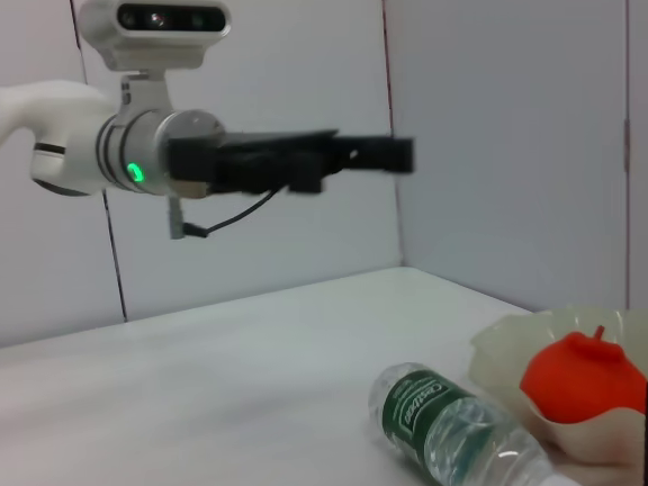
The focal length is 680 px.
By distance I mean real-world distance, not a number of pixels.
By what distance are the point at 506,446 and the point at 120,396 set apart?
39.2 cm

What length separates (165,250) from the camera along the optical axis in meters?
0.888

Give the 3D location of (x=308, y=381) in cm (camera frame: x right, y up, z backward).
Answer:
(-1.4, -13.0, -63.6)

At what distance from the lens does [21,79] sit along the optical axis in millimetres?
783

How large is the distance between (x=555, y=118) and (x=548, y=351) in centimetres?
29.2

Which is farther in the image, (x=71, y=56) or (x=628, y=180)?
(x=71, y=56)

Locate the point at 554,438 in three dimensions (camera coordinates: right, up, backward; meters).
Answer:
(0.152, -0.129, -0.455)

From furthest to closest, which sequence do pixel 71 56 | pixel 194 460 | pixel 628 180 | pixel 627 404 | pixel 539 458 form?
pixel 71 56 → pixel 628 180 → pixel 194 460 → pixel 627 404 → pixel 539 458

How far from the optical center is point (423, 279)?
0.933m

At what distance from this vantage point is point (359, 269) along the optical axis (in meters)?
0.998

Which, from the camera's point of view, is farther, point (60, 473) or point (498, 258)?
point (498, 258)

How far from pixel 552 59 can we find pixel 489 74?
98 mm

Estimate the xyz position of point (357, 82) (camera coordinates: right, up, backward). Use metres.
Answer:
(0.046, 0.223, -0.947)

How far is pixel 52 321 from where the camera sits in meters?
0.848

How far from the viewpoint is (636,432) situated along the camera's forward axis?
416 mm

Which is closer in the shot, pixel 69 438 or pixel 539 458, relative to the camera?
pixel 539 458

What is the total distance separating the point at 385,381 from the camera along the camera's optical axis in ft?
1.553

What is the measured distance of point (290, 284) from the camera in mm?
960

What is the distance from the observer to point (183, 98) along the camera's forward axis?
0.860 metres

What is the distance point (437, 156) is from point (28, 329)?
1.822 ft

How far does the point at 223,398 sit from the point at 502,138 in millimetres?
418

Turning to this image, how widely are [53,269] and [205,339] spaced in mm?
219

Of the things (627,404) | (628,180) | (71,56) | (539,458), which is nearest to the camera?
(539,458)
